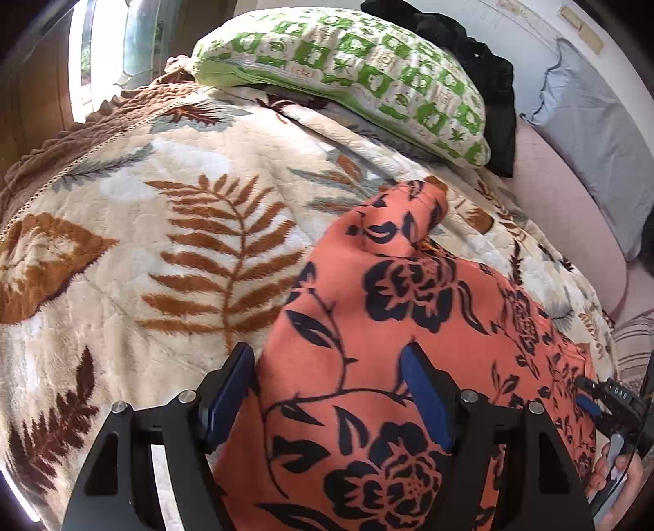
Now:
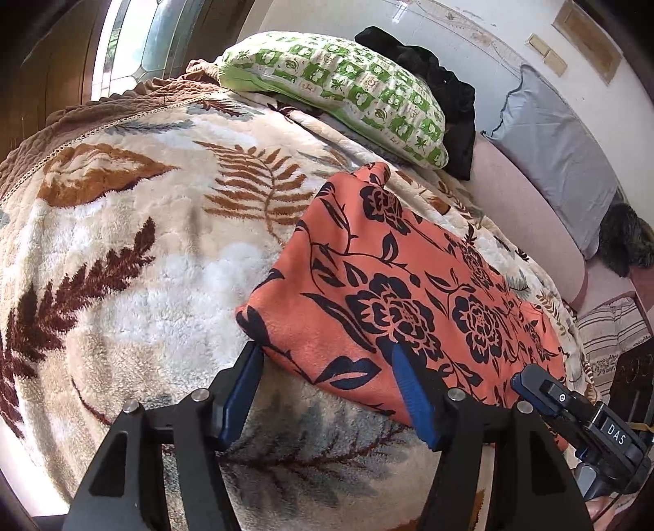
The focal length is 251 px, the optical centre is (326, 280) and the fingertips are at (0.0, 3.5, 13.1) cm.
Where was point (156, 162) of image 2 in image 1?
[93, 235]
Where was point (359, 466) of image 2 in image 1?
out of view
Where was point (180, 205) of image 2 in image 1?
[112, 330]
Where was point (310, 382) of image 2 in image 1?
out of view
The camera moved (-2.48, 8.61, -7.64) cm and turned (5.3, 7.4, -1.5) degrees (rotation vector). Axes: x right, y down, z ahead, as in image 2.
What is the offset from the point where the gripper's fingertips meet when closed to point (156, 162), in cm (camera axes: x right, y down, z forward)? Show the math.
Same point in image 1: (93, 235)
Lens distortion: too large to triangulate
Depth ~ 18.1 cm
Right of the camera ~ -16.4 cm
Down from the camera ~ -11.4 cm
From the fingertips = (right, down, depth) - fingertips = (-16.4, -11.4, 18.1) - (0.0, 3.5, 13.1) = (-16.4, -14.9, 5.0) cm
Between the fingers? no
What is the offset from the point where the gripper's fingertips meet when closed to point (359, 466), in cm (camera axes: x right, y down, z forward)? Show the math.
Same point in image 1: out of view, so can't triangulate
Depth ~ 11.2 cm
Right of the camera ~ 1.9 cm
Down from the camera ~ 10.4 cm
From the fingertips = (right, down, depth) - fingertips = (1.9, 10.4, 11.2) - (0.0, 3.5, 13.1) = (1.9, 6.9, -1.9) cm
Between the fingers? no
